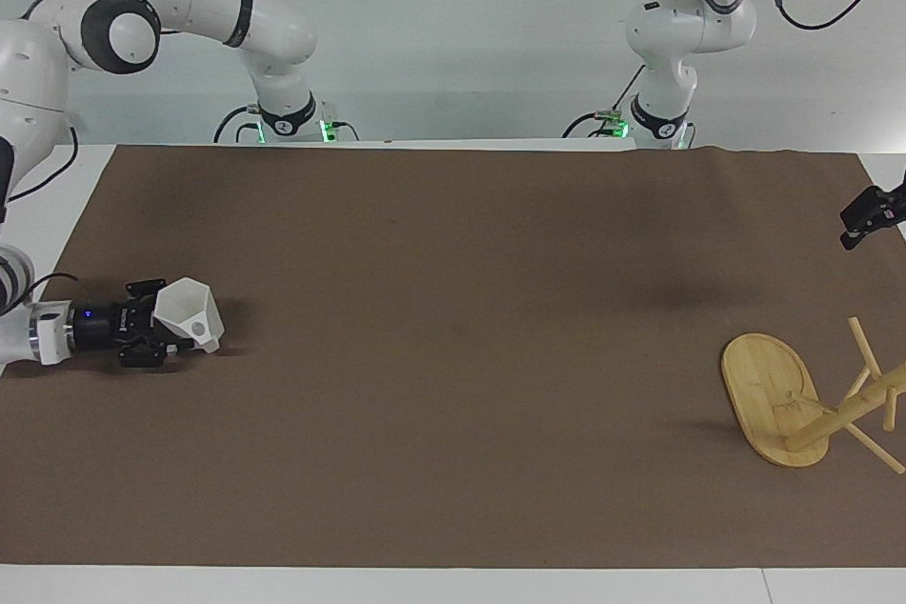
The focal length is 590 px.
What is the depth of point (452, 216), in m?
1.14
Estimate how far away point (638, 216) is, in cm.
114.2
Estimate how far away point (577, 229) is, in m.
1.13
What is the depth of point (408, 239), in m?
1.10
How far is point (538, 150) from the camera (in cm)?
125.0
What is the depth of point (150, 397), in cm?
91.1
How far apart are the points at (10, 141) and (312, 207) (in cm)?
48.0
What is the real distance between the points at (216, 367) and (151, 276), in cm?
23.6
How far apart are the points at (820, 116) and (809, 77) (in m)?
0.20
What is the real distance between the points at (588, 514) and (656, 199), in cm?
62.5
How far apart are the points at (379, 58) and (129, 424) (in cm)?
126.1
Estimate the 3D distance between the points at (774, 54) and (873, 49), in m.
0.30
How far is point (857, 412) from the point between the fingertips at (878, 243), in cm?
21.9
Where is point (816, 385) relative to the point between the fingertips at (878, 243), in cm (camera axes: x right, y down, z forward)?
2.4, 22.1, 17.4
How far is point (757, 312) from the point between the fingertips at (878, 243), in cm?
28.4
